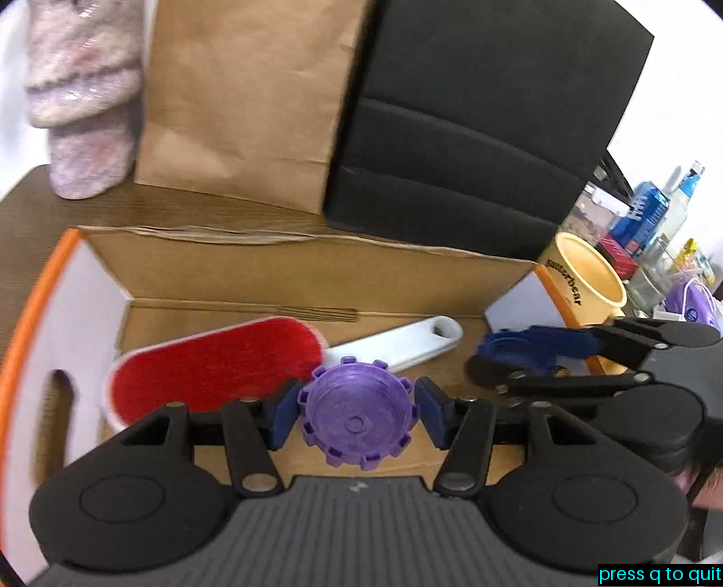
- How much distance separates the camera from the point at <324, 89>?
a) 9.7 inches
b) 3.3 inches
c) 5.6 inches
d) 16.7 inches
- a
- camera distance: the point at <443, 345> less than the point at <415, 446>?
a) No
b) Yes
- a
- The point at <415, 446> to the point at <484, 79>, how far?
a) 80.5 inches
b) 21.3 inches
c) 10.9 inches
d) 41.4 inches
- c
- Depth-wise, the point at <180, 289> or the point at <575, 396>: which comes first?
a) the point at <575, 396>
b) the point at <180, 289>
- a
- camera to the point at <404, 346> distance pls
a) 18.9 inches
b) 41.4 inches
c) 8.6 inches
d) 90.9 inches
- c
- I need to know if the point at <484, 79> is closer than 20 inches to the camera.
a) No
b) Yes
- b
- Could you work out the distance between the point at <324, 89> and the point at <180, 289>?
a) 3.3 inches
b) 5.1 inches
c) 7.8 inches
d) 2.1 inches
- c
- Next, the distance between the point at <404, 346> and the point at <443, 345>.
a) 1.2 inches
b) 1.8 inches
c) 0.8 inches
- a
